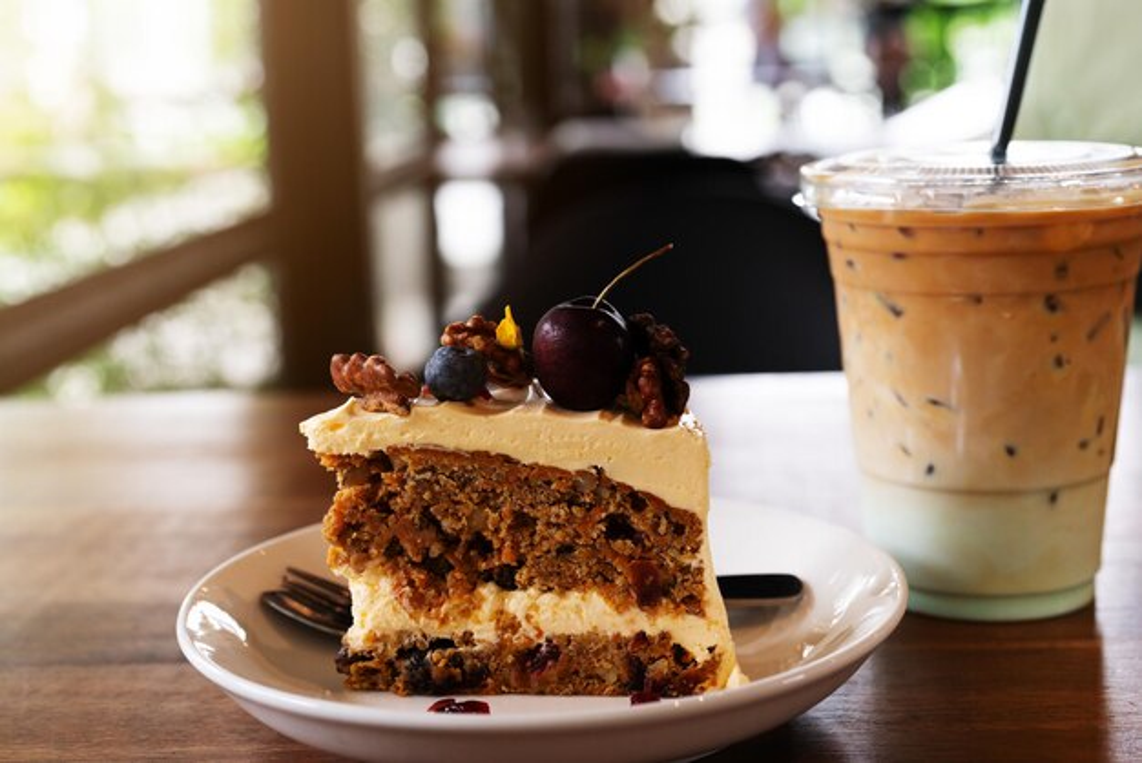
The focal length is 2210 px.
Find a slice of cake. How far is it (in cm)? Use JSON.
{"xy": [520, 537], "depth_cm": 59.0}
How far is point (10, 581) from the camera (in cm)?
69.1
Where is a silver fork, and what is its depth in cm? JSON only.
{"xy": [338, 601], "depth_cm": 62.5}
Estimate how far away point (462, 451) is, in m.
0.586
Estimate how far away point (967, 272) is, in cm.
60.6
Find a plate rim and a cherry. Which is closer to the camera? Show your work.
Plate rim: at (559, 718), depth ≈ 49.0 cm
Cherry: at (586, 349), depth ≈ 57.1 cm
Depths: 49.0 < 57.1
Closer to the camera: plate rim
